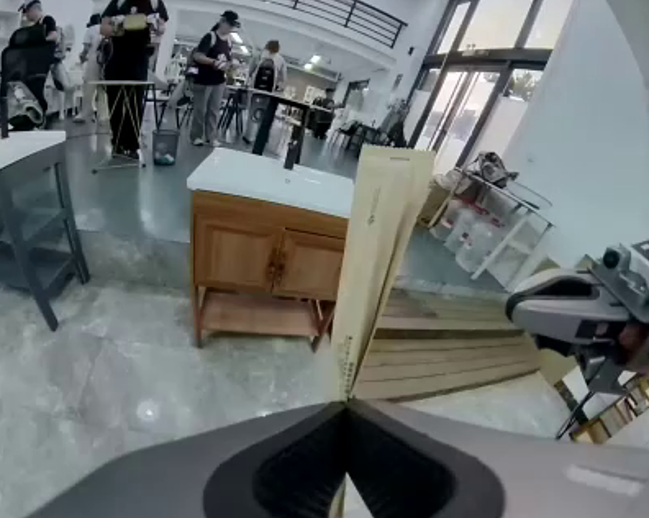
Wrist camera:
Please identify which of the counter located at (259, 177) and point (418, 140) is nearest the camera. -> Pretty sure it's the counter located at (259, 177).
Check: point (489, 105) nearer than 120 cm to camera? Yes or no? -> No
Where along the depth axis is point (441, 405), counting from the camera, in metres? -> 1.086 m from the camera.
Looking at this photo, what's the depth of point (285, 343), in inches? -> 47.3 in or so.
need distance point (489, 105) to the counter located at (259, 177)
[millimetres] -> 3872 mm or so.
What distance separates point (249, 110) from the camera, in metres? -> Roughly 3.056 m.
